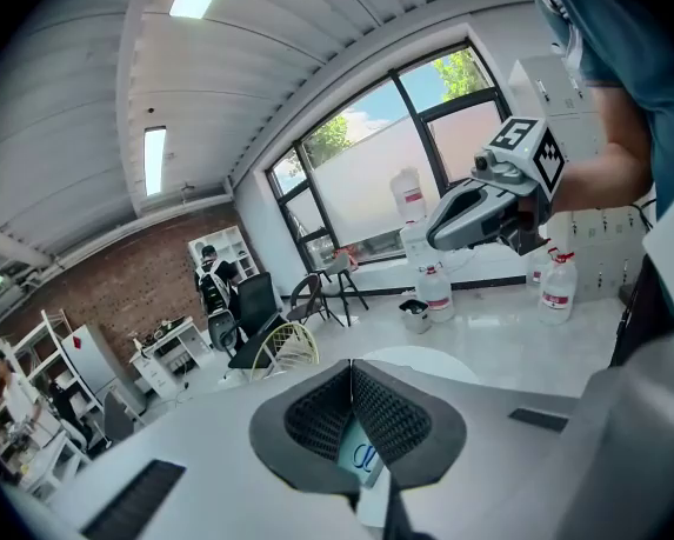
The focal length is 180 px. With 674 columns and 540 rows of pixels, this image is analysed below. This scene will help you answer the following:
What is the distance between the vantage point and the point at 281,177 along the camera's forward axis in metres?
3.35

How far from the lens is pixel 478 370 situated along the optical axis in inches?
36.32

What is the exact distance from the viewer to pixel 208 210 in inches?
135.77

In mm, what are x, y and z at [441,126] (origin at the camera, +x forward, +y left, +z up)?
(1572, -1214, 1733)

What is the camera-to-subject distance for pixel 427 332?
4.984 ft

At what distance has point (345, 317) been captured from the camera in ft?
7.91

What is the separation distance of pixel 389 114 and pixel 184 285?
459.8cm

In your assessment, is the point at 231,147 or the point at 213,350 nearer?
the point at 231,147

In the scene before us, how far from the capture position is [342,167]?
8.360ft

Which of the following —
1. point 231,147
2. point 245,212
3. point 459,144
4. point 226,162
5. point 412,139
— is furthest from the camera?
point 245,212

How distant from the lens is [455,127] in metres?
1.49

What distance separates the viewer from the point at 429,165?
1856 mm

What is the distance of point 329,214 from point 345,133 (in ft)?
4.41

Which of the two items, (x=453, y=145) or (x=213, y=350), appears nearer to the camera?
(x=453, y=145)

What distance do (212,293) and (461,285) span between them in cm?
295.6

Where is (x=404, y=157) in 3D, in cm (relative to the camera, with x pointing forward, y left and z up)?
(200.0, -85.5, 148.8)

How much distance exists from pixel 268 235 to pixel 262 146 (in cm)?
177.3

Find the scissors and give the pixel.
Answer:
(366, 455)
